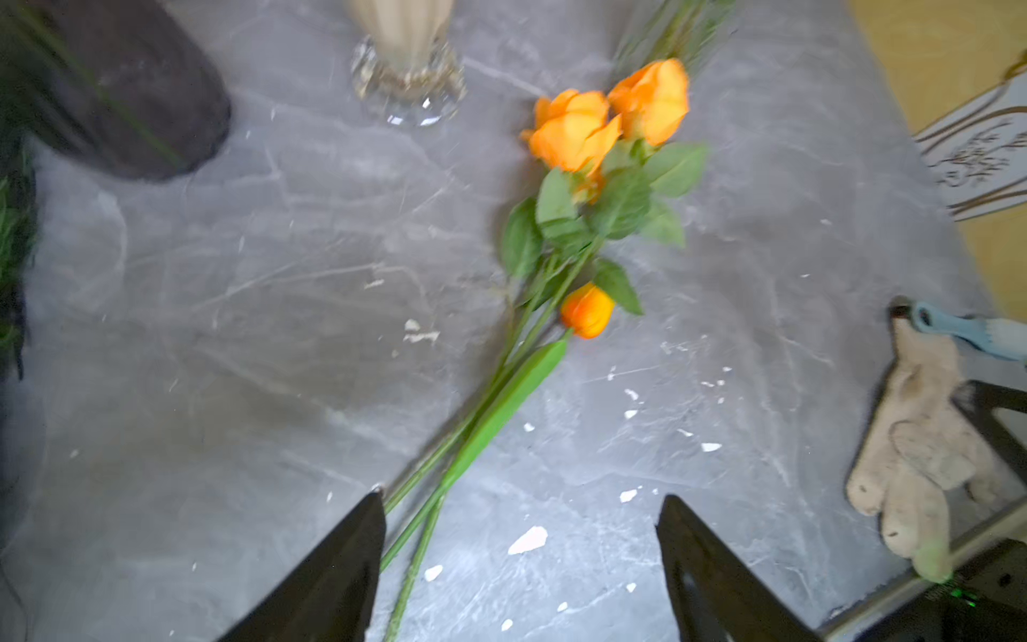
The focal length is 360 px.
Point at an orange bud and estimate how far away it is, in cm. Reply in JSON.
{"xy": [586, 311], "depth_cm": 25.7}
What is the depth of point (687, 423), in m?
0.282
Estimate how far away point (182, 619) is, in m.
0.196
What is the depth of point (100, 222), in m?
0.230
